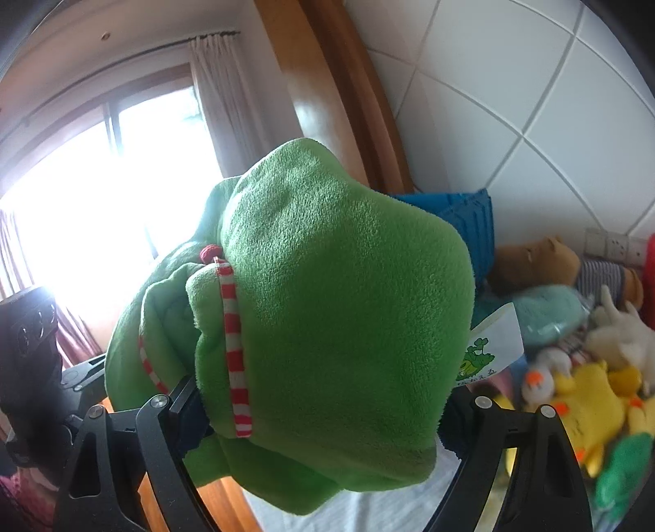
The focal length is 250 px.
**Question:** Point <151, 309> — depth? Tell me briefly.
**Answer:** Depth: 10.5 centimetres.

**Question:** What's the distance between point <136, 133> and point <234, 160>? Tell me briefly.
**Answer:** Around 77.8 centimetres.

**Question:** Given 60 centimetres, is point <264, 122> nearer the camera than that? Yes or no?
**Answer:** no

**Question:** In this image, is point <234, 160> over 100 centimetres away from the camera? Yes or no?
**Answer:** yes

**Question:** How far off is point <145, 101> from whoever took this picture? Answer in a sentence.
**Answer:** It's roughly 107.6 centimetres from the lens.

